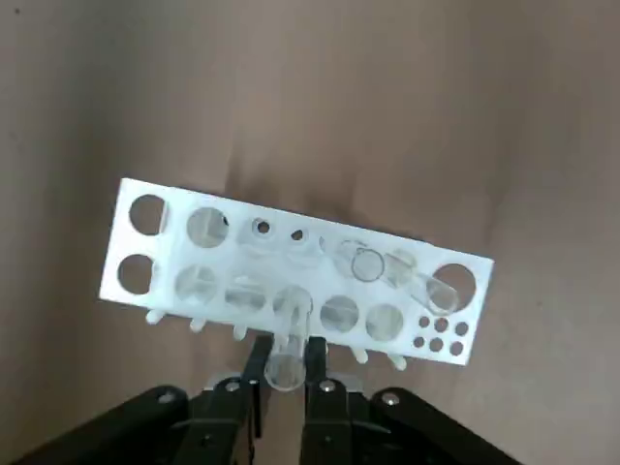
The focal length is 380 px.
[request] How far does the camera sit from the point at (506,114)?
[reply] 31.4cm
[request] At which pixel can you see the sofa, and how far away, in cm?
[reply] I can't tell, because I don't see any sofa.
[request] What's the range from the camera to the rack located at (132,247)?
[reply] 19.5cm
